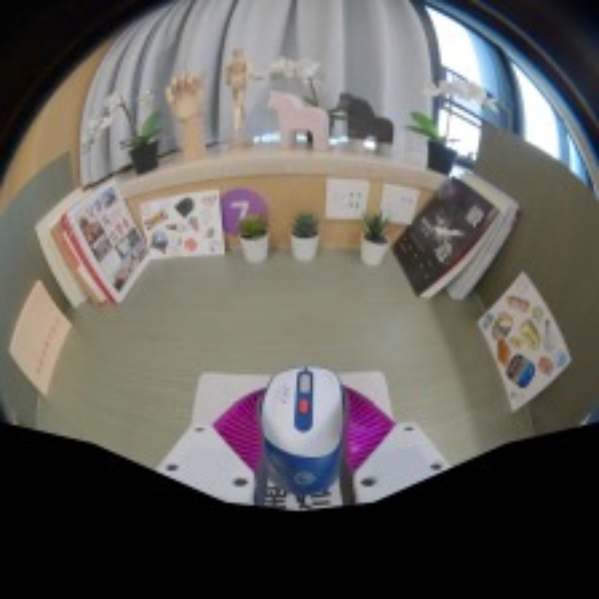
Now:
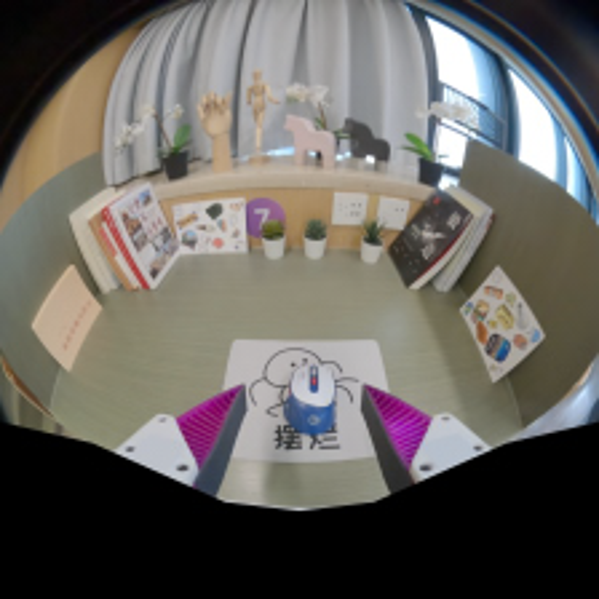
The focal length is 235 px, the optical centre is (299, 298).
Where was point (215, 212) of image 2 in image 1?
[185, 208]
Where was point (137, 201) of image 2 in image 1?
[98, 203]
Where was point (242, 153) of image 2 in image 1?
[222, 141]
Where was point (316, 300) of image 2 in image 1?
[306, 317]
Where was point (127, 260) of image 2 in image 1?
[89, 272]
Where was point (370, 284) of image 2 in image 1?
[373, 293]
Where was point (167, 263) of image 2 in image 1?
[134, 271]
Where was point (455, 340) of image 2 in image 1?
[474, 363]
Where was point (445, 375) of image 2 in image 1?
[462, 409]
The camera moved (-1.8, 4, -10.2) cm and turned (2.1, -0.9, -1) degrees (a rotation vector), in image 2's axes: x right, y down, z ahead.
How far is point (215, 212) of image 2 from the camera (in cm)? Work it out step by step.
In image 1: (185, 208)
Lens distortion: too large to triangulate
Depth by eye ≈ 55.5 cm
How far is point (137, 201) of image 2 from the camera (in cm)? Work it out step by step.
In image 1: (98, 203)
Lens distortion: too large to triangulate
Depth by eye ≈ 43.2 cm
